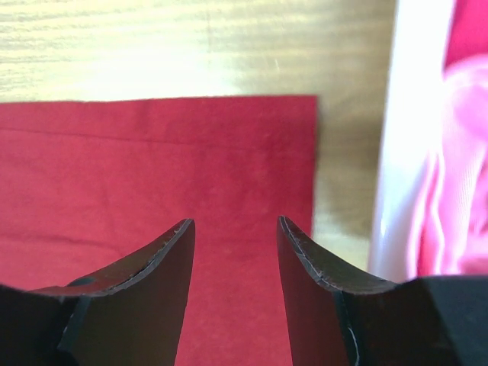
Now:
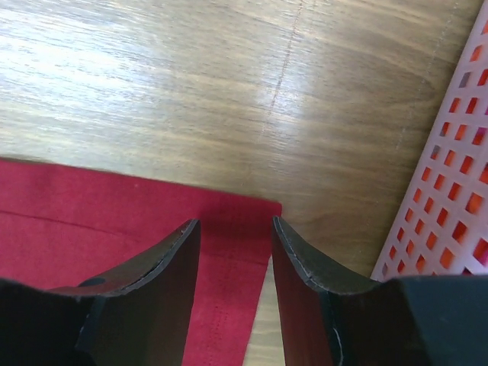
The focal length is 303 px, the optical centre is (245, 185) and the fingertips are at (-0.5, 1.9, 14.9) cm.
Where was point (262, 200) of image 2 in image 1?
[300, 96]
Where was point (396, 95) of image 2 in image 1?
out of view
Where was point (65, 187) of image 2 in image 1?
[157, 113]
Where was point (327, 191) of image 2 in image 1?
[349, 75]
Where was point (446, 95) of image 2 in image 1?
out of view
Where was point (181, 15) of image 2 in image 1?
out of view
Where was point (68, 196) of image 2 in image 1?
[160, 120]
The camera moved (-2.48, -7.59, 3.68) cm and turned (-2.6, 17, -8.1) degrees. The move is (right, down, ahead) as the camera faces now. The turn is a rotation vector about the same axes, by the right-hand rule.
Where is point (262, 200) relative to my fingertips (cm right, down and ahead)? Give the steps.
In image 1: (300, 96)
Lens distortion: small
Without the rotation = (300, 96) rotated by (2.6, -17, 8.1) degrees = (223, 85)
Shift in y = 85 - 200 = -115 px
Pixels from centre = 85 - 185 = -100 px
Depth = (focal length * move down - pixels from centre * move ahead) / shift = (303 * (-7.59) - (-100) * 3.68) / (-115) = (-2299.77 - (-368)) / (-115) = -1931.77 / (-115) = 16.8 cm
Right of the camera = (x - centre x) * depth / focal length = (262 - 245) * 16.8 / 303 = 0.9 cm
Down from the camera = (y - centre y) * depth / focal length = (200 - 185) * 16.8 / 303 = 0.8 cm
Offset = (right, down, depth) - fingertips = (0.9, 0.8, 16.8) - (-0.5, 1.9, 14.9) = (1.4, -1.1, 1.9) cm
Between the fingers? no
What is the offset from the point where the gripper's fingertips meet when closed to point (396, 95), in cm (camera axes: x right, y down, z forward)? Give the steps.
In image 1: out of view, so can't triangulate
Depth by eye ~ 14.8 cm
Right of the camera = (x - centre x) * depth / focal length = (396 - 245) * 14.8 / 303 = 7.4 cm
Down from the camera = (y - centre y) * depth / focal length = (95 - 185) * 14.8 / 303 = -4.4 cm
Offset = (right, down, depth) - fingertips = (7.4, -4.4, 14.8) - (-0.5, 1.9, 14.9) = (7.9, -6.3, -0.1) cm
Between the fingers? no
